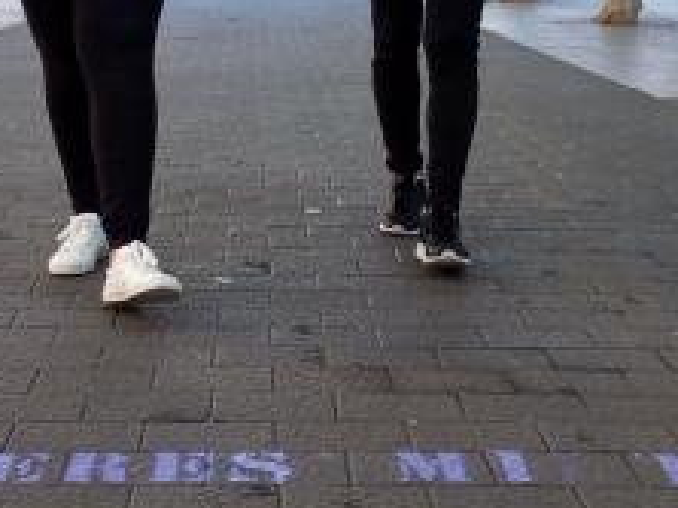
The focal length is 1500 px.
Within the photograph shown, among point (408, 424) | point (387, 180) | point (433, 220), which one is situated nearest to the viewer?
point (408, 424)

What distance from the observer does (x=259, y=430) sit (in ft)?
10.4

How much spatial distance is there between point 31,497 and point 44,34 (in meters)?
1.81

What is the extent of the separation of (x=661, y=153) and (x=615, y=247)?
2.08 m

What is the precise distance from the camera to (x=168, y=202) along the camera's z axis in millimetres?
5642

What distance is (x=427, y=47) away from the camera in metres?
4.43

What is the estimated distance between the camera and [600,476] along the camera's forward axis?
297 cm

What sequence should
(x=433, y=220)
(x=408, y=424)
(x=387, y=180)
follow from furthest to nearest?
(x=387, y=180)
(x=433, y=220)
(x=408, y=424)

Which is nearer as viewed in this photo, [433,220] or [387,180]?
[433,220]

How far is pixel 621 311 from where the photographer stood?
4213mm

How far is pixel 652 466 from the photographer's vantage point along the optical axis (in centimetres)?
304

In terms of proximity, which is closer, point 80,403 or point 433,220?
point 80,403

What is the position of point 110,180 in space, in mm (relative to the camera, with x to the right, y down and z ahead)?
(-609, -195, 3984)

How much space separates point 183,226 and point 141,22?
1.37 meters

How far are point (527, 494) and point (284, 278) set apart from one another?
174cm

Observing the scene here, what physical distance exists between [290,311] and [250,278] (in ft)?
1.35

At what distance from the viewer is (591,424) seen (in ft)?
10.7

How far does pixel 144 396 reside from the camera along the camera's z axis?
132 inches

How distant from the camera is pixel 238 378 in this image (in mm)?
3499

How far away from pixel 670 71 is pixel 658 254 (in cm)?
586

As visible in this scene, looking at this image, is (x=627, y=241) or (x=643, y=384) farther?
(x=627, y=241)

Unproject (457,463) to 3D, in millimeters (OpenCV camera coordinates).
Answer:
(236, 419, 2993)

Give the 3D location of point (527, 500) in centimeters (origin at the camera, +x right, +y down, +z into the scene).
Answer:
(35, 46, 282)
